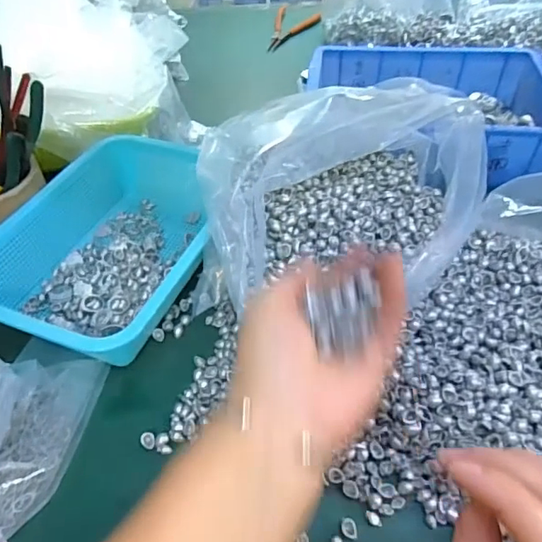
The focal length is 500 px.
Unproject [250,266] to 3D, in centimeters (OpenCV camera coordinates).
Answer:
(-1.8, -0.4, 43.7)

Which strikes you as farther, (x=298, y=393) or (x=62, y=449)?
(x=62, y=449)

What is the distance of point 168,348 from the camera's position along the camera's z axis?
47.0 cm

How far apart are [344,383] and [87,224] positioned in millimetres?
410

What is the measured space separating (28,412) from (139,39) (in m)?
0.586

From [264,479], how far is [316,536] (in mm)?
169

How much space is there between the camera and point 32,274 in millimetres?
498

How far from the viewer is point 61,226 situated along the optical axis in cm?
53.0

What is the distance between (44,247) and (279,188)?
248mm

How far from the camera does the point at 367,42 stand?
796 mm

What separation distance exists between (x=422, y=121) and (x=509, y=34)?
1.375ft

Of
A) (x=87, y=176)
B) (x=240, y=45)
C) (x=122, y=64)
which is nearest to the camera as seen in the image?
(x=87, y=176)

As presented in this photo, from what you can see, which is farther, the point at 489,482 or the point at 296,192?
the point at 296,192

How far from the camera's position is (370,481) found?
376mm

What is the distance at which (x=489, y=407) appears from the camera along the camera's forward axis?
38.9cm

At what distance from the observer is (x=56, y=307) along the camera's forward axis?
1.609 ft

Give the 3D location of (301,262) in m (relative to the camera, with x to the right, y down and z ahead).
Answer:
(0.026, -0.007, 0.435)

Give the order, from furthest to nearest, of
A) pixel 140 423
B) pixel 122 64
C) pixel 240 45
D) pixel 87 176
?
pixel 240 45, pixel 122 64, pixel 87 176, pixel 140 423

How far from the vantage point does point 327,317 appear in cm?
27.9

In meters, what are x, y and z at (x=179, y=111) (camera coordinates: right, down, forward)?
(-0.120, -0.209, 0.650)

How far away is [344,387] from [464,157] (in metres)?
0.332

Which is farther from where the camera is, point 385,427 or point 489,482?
point 385,427

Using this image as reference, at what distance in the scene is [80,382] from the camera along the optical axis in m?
0.437
